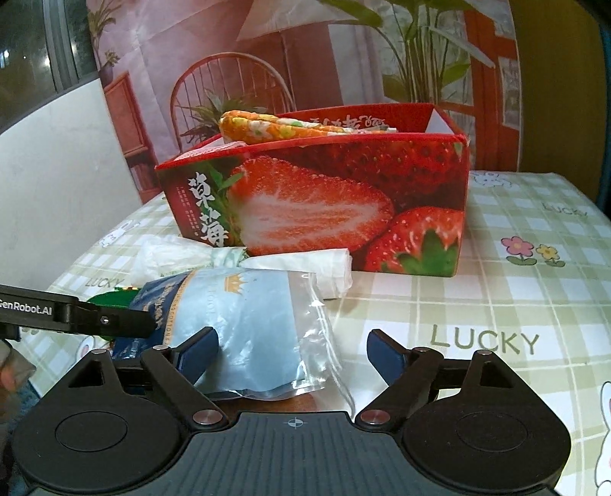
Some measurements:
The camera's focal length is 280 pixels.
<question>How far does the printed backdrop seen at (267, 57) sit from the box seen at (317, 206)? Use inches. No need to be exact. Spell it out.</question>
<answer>twenty-one inches</answer>
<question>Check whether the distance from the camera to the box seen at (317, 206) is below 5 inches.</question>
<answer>no</answer>
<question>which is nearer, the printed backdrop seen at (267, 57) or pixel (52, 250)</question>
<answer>the printed backdrop seen at (267, 57)</answer>
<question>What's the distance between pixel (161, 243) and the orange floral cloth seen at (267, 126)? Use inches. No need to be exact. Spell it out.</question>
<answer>seven inches</answer>
